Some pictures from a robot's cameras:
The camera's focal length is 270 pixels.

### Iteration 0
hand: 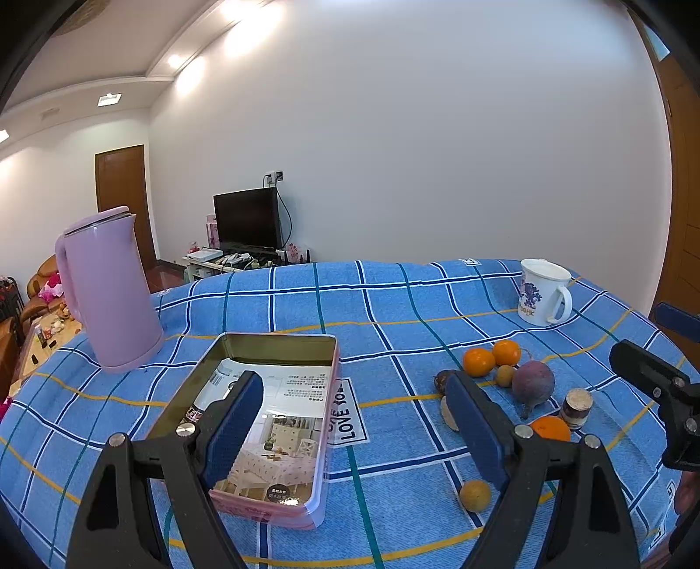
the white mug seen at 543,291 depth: 35.9 centimetres
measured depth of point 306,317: 41.0 centimetres
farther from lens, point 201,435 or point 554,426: point 554,426
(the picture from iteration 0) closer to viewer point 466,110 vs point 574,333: point 574,333
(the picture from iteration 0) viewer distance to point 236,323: 39.4 centimetres

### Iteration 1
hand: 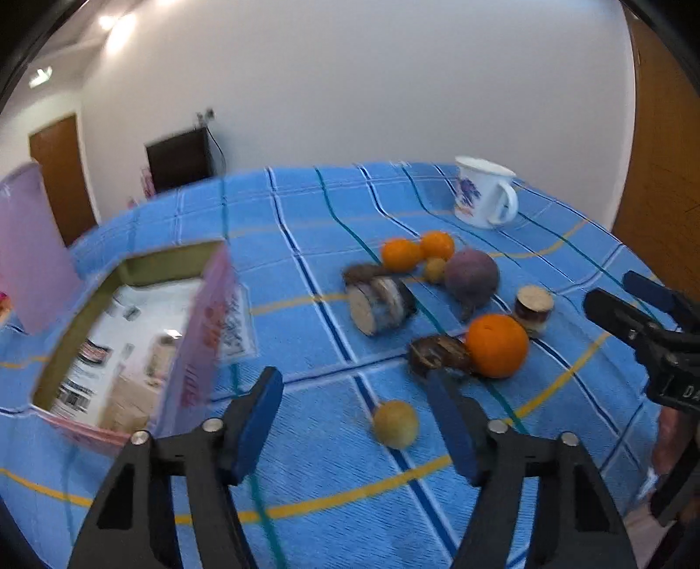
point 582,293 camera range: 23.8 centimetres

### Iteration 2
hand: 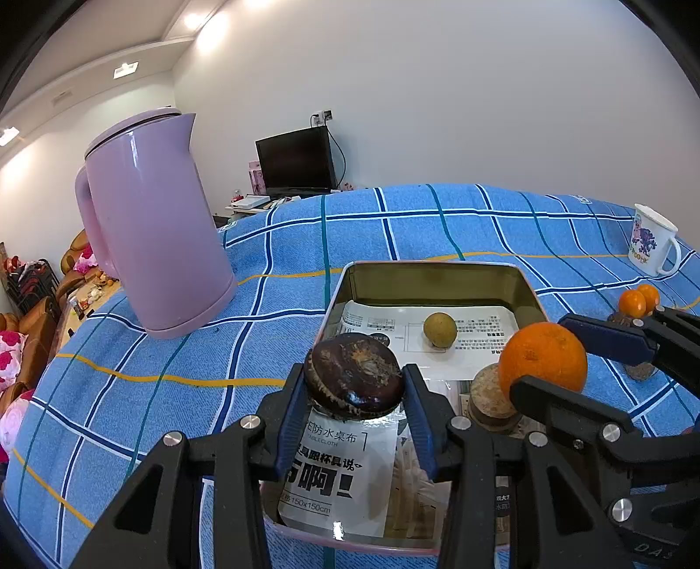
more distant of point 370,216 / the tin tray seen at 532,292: point 370,216
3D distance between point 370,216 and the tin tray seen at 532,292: 22.7 centimetres
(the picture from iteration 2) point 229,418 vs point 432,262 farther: point 432,262

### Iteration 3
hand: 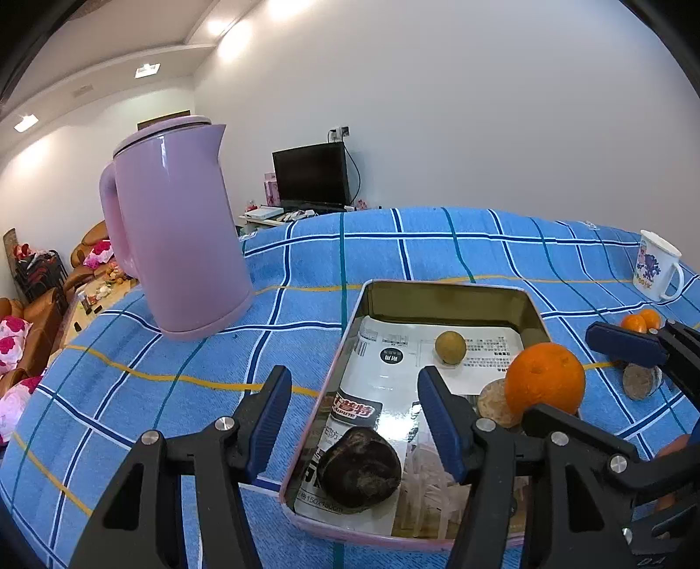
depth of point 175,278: 22.7 centimetres
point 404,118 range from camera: 129.0 centimetres
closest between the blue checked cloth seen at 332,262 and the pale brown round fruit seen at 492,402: the pale brown round fruit

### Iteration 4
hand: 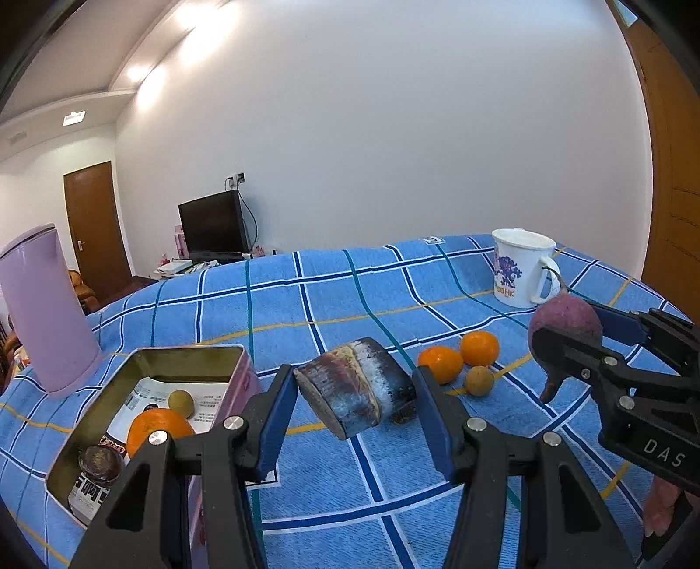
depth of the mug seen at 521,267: 30.4 centimetres
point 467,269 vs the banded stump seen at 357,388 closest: the banded stump seen at 357,388
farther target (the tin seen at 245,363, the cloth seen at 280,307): the cloth
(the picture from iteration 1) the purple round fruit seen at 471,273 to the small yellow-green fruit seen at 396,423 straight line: 13.4 centimetres
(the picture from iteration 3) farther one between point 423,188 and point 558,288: point 423,188

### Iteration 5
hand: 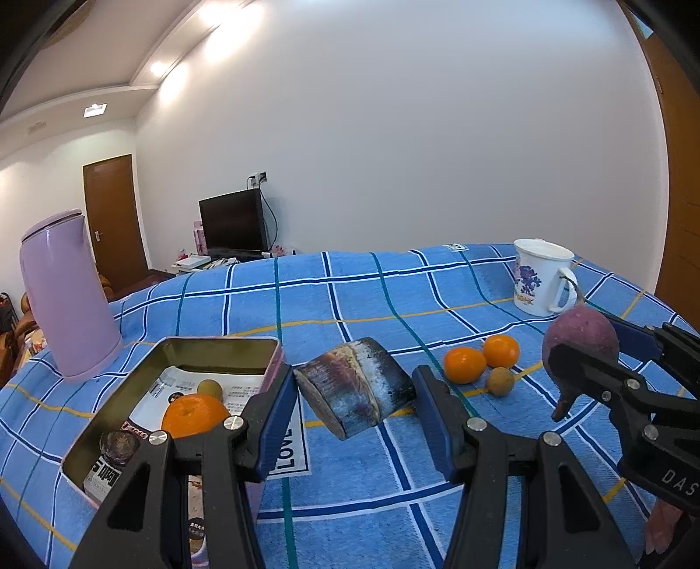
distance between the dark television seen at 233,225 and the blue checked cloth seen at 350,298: 177.1 centimetres
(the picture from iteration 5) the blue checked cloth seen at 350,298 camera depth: 38.0 centimetres
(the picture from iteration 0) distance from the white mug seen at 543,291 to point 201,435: 46.5 centimetres
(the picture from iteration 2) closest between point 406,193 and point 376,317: point 376,317
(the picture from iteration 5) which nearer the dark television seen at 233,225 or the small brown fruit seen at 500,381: the small brown fruit
